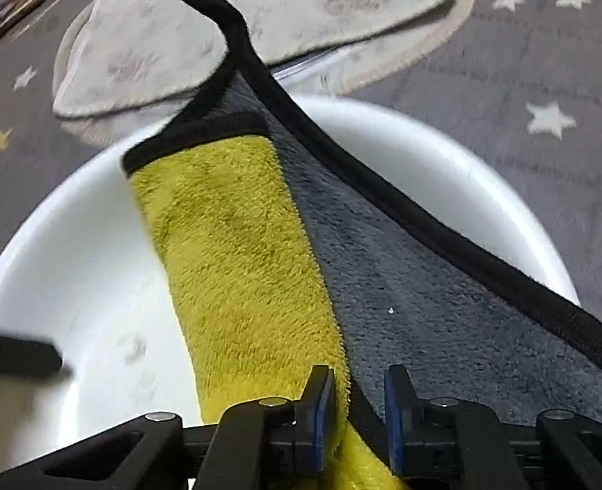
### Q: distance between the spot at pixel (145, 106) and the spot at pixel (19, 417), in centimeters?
19.2cm

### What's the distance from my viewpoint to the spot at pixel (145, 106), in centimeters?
29.8cm

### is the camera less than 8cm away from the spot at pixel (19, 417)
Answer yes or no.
no

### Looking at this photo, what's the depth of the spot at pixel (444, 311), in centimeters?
14.0cm

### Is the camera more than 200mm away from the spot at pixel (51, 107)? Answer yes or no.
yes

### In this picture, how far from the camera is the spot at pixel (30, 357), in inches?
7.2in

